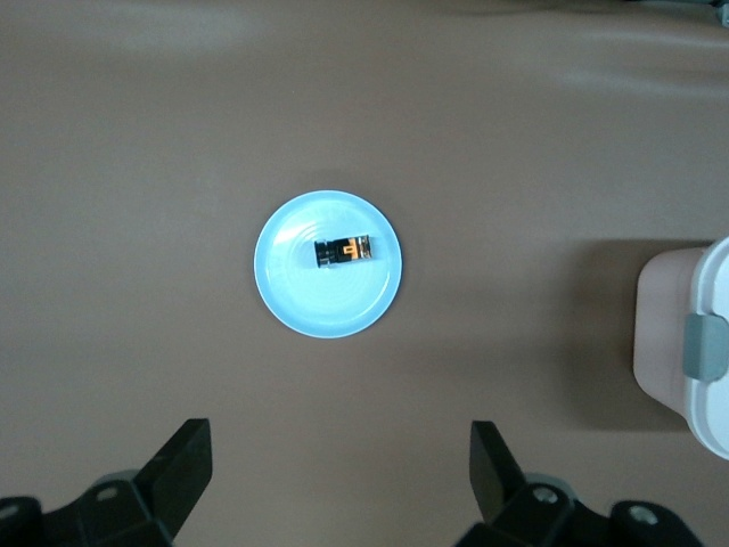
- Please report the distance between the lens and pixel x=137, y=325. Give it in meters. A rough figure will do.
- 0.58 m
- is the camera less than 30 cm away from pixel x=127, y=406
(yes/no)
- no
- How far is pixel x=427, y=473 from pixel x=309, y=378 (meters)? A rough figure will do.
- 0.20 m
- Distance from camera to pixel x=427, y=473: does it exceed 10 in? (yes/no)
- yes
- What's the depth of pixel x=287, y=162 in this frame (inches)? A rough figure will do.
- 22 in
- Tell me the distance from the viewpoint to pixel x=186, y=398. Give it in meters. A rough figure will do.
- 0.58 m
